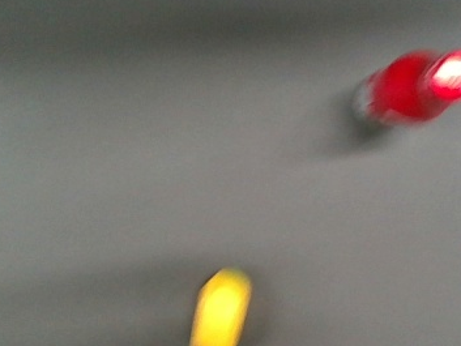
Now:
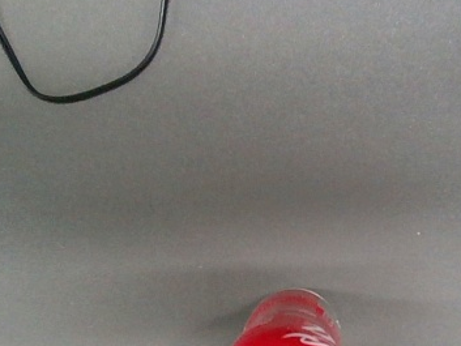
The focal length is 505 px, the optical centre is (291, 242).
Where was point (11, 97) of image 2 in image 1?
out of view
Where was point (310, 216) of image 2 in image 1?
[388, 26]
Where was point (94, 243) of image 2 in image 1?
[256, 46]
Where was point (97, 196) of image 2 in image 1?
[257, 15]
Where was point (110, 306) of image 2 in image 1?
[267, 87]
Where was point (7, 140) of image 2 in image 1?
out of view
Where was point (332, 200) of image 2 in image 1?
[401, 16]
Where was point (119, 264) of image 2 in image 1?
[272, 60]
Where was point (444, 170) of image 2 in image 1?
out of view
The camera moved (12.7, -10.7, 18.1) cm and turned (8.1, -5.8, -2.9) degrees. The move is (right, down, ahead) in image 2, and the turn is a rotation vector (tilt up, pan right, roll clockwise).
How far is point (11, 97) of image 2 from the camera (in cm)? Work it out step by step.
In image 1: out of view, so can't triangulate
Depth ≈ 26.6 cm
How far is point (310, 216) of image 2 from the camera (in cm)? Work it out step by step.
In image 1: (388, 26)
Lens distortion: small
Corrected for the turn = (388, 26) rotated by (-8.1, 5.8, 2.9) degrees = (445, 108)
Parallax in x = 445 − 310 = 135 px
Pixels from centre = 445 − 291 = 154 px
Depth = (focal length × move right − pixels from centre × move ahead) ÷ parallax = (505 × 12.7 − 154 × 18.1) ÷ 135 = (6413.5 − 2787.4) ÷ 135 = 3626.1 ÷ 135 = 26.9 cm
